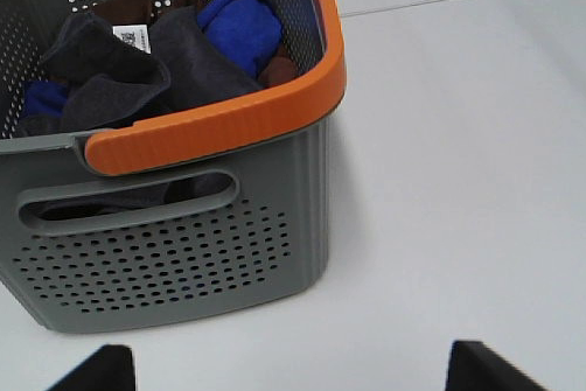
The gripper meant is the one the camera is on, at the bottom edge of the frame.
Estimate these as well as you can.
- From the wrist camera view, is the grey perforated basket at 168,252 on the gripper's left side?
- yes
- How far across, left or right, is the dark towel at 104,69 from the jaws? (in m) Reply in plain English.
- The lateral shift required before the jaws line up with the dark towel at 104,69 is 0.134 meters left.
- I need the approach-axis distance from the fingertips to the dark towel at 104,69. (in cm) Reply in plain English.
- Ignoring sideways offset, the dark towel at 104,69 is ahead of the fingertips along the gripper's pointing direction by 35.5 centimeters.
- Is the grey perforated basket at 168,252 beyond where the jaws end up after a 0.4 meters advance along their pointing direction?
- no
